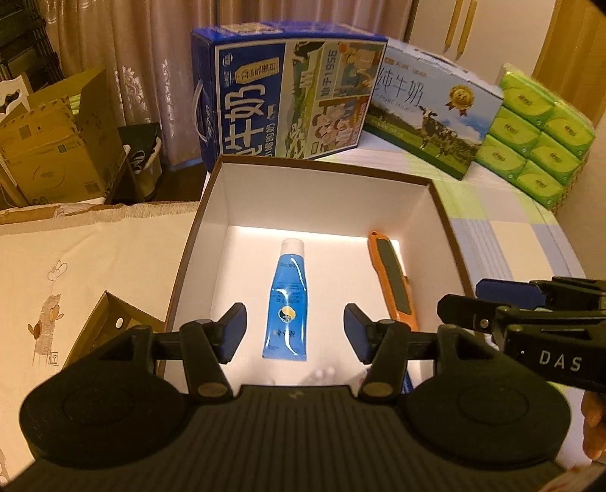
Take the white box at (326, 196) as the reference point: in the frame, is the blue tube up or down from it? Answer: down
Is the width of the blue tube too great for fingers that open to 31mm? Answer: yes
